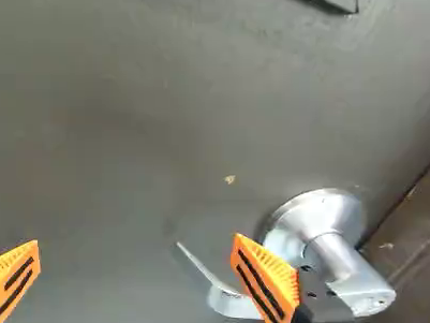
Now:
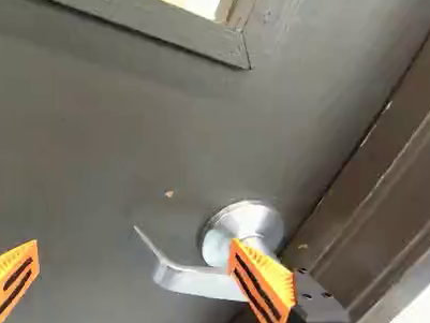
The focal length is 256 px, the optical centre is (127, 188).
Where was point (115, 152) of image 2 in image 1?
[165, 128]
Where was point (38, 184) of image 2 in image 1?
[68, 167]
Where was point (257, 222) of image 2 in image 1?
[334, 216]
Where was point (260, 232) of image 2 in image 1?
[337, 227]
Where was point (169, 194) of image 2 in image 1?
[230, 179]
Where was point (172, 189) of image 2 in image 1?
[233, 174]
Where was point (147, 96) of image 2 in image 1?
[213, 51]
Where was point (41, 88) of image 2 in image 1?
[76, 41]
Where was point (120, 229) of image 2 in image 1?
[164, 223]
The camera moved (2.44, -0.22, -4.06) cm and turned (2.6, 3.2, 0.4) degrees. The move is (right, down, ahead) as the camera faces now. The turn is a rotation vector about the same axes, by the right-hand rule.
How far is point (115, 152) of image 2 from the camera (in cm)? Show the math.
Same point in image 1: (165, 128)
Lens distortion: small
With the camera's turn undone = (165, 128) rotated by (-2.6, -3.2, -0.4) degrees = (150, 140)
Parallax in x = 150 − 115 = 35 px
Pixels from centre = 150 − 127 = 23 px
Depth = (focal length × move right − pixels from centre × move ahead) ÷ parallax = (256 × 2.44 − 23 × (-4.06)) ÷ 35 = (624.64 − (-93.38)) ÷ 35 = 718.02 ÷ 35 = 20.5 cm
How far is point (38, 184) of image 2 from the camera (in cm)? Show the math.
Same point in image 1: (68, 167)
Lens distortion: small
With the camera's turn undone = (68, 167) rotated by (-2.6, -3.2, -0.4) degrees = (53, 179)
Parallax in x = 53 − 38 = 15 px
Pixels from centre = 53 − 127 = -74 px
Depth = (focal length × move right − pixels from centre × move ahead) ÷ parallax = (256 × 2.44 − (-74) × (-4.06)) ÷ 15 = (624.64 − 300.44) ÷ 15 = 324.2 ÷ 15 = 21.6 cm
